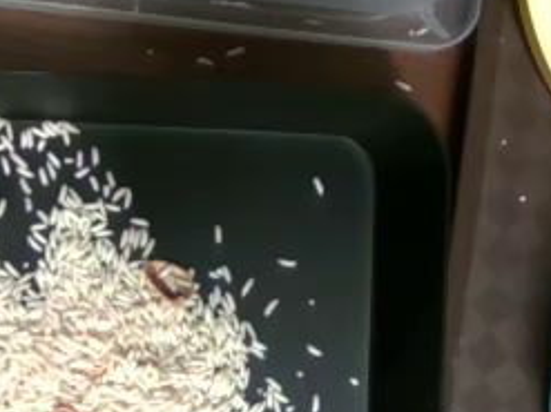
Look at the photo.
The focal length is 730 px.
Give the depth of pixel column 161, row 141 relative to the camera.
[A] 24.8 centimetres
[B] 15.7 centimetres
[A]
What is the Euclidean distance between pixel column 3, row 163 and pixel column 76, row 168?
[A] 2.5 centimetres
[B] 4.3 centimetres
[A]
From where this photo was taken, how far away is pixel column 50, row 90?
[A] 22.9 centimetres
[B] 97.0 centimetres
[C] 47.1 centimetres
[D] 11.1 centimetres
[A]
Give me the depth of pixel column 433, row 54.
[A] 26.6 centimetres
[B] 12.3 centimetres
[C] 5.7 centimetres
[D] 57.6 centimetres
[A]
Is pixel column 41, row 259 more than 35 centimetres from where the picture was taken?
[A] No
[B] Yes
[A]
